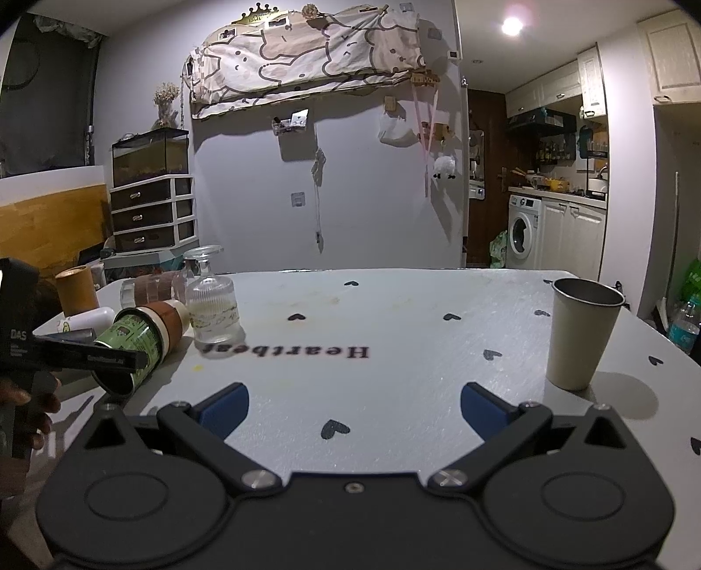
Check the photo: how much farther is the spot at pixel (469, 53) than the spot at pixel (532, 321)? [centimetres] Roughly is fine.
approximately 150 cm
For the spot at pixel (397, 319) and the spot at pixel (267, 92), whose distance to the camera is larger?
the spot at pixel (267, 92)
I want the one farther from the camera, the spot at pixel (217, 227) or the spot at pixel (274, 273).
the spot at pixel (217, 227)
50 cm — is the spot at pixel (213, 148) closer than that to the camera?
no
